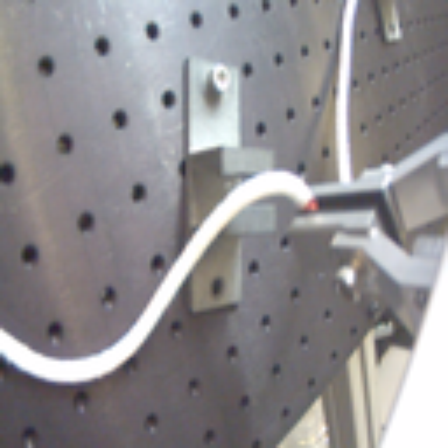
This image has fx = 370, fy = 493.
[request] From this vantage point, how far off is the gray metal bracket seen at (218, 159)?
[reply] The gray metal bracket seen at (218, 159) sits 14.4 centimeters from the camera.
